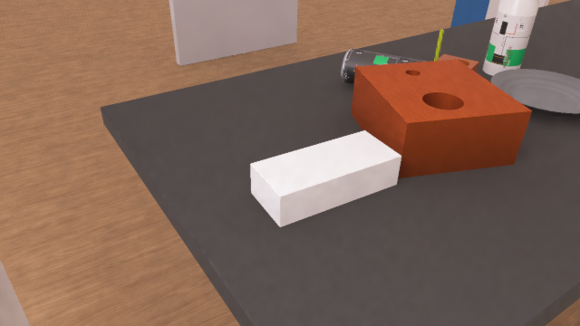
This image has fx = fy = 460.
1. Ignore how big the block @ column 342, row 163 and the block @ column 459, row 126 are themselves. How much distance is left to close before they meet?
around 10 mm
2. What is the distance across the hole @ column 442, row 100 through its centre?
around 46 mm
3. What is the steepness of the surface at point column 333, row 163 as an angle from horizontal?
around 0°
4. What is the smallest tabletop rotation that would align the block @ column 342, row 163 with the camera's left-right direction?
around 30°
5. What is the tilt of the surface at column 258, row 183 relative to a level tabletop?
around 90°
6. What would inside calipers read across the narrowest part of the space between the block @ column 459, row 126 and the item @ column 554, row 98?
around 72 mm
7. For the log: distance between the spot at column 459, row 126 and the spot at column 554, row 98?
around 296 mm
